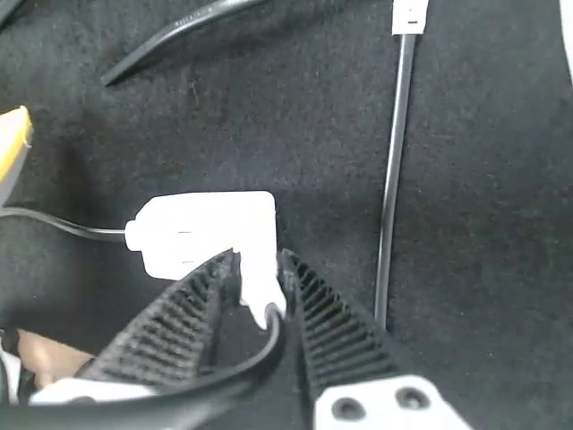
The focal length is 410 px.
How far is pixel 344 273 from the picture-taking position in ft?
0.52

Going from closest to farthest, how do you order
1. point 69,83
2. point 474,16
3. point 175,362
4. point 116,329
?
point 175,362 < point 474,16 < point 69,83 < point 116,329

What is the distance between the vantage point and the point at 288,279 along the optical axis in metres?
0.12

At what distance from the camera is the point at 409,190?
0.478 ft

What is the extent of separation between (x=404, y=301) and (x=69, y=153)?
0.14 meters

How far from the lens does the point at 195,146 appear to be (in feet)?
0.49

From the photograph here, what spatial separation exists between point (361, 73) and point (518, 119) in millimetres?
53

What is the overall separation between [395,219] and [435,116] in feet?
0.13

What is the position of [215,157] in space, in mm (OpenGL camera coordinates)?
(-25, 19, -151)

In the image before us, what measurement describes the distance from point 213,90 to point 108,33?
0.04 m

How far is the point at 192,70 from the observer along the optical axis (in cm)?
14.2

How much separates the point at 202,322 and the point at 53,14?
0.12 metres

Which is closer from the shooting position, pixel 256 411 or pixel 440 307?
pixel 440 307

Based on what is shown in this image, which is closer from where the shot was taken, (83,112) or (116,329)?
(83,112)

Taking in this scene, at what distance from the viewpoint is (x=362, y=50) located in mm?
133

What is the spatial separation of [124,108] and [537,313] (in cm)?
17.2

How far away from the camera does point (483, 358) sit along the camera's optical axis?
0.16 meters

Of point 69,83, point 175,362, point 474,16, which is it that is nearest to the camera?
point 175,362

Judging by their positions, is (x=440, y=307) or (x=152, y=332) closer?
(x=152, y=332)

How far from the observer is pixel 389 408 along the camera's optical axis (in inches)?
2.94

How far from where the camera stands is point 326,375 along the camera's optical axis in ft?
0.28

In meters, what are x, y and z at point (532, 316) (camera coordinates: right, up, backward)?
(0.095, -0.041, -0.154)

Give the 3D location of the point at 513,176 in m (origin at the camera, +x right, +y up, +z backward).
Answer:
(0.079, 0.011, -0.139)
